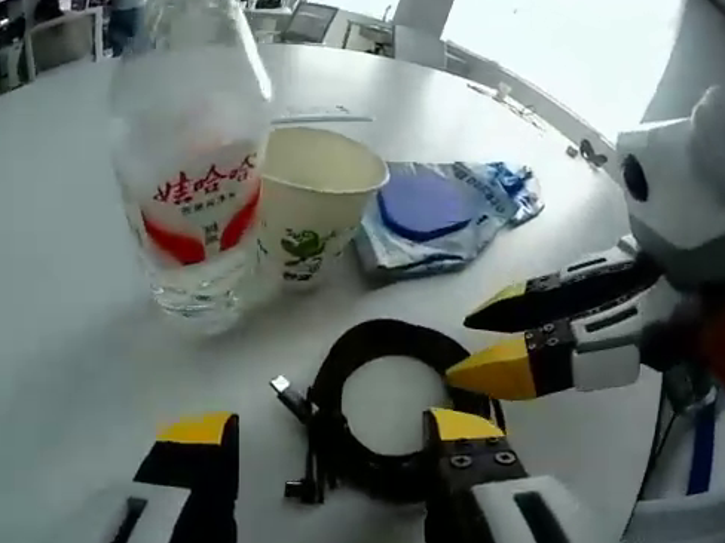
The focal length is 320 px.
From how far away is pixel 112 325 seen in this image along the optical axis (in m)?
0.132

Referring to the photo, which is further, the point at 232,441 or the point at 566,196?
the point at 566,196

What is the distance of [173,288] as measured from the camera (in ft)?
0.371

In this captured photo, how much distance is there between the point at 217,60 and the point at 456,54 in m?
2.814

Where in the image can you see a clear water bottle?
(196,177)

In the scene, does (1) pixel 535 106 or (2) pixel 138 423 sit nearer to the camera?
(2) pixel 138 423

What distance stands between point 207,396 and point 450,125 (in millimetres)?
594

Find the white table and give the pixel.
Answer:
[11, 295]

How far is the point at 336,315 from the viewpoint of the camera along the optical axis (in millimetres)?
187

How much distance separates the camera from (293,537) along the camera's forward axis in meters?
0.099

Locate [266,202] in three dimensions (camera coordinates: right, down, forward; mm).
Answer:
(-43, -32, 135)

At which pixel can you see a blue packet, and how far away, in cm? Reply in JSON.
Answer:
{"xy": [434, 214], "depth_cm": 27.3}

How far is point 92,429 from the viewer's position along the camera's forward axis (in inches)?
3.69

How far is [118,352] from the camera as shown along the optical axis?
0.124 metres

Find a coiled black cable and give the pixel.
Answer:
[375,414]

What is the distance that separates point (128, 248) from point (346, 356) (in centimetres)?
16.0

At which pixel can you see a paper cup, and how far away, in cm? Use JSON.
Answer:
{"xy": [315, 206], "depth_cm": 13.5}

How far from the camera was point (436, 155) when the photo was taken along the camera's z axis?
0.405 m

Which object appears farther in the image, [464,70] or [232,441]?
[464,70]

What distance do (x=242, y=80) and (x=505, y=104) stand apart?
1.458 m

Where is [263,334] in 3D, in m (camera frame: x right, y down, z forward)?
(-0.054, 0.035, 0.163)

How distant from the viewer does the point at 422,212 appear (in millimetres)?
268
